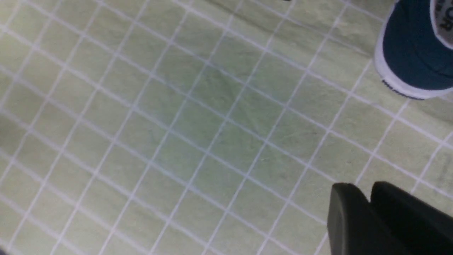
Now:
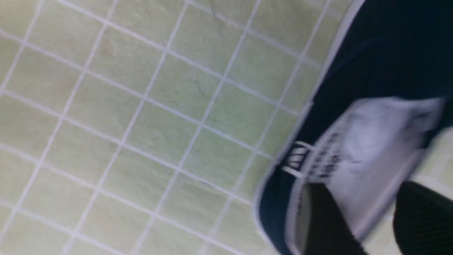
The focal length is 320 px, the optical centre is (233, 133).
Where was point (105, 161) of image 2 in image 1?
[86, 184]
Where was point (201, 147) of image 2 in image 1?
[150, 180]
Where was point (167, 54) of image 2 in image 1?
[131, 112]
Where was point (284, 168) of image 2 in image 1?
moved
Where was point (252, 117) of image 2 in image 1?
[188, 160]
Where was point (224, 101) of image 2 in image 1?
[169, 147]
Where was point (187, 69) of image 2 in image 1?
[143, 123]
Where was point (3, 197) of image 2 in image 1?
[23, 202]
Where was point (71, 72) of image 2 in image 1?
[70, 122]
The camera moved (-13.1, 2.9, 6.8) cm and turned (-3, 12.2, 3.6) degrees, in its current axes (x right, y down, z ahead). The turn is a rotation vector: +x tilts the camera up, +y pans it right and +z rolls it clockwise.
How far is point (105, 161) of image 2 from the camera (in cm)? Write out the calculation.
Match in image 1: (86, 184)
Lens distortion: small
Without the rotation = (86, 184) rotated by (3, -12.2, -3.6) degrees = (-2, 185)
Shift in x = -2 - 105 = -107 px
Pixels from centre = -2 - 233 = -235 px
Depth = (focal length * move right - pixels from centre * move ahead) / shift = (320 * (-13.1) - (-235) * 6.8) / (-107) = (-4192 - (-1598)) / (-107) = -2594 / (-107) = 24.2 cm
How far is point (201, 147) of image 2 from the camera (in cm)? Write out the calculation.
Match in image 1: (150, 180)
Lens distortion: small
Without the rotation = (150, 180) rotated by (3, -12.2, -3.6) degrees = (76, 174)
Shift in x = 76 - 201 = -125 px
Pixels from centre = 76 - 233 = -157 px
Depth = (focal length * move right - pixels from centre * move ahead) / shift = (320 * (-13.1) - (-157) * 6.8) / (-125) = (-4192 - (-1067.6)) / (-125) = -3124.4 / (-125) = 25.0 cm
